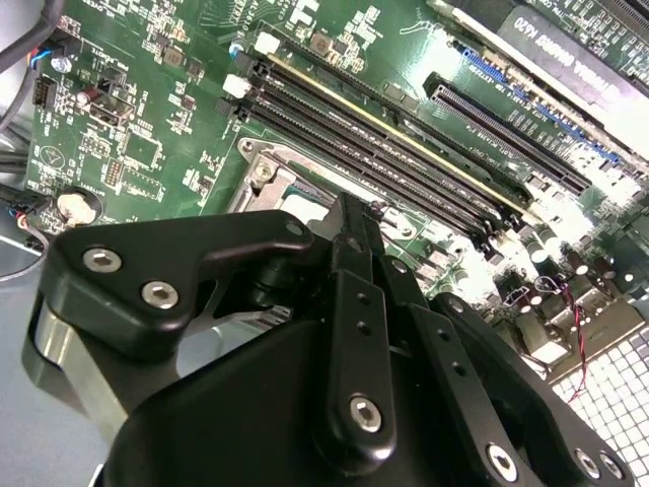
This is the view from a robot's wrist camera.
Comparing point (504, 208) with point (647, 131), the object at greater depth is point (504, 208).
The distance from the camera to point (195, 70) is seven inches.
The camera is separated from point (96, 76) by seven inches.
